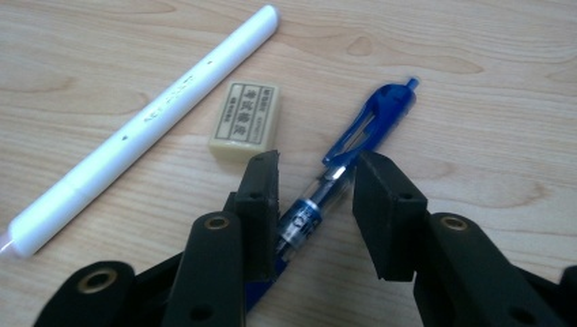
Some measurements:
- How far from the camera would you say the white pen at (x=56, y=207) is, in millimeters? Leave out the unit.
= 103
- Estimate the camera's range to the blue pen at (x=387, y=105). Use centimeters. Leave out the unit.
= 10.3
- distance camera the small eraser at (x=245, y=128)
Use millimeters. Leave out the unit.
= 113
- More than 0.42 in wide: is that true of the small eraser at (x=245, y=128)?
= Yes.
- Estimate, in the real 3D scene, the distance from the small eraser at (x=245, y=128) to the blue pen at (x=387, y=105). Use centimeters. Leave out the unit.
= 5.2
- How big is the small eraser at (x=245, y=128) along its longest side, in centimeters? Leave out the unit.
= 3.3
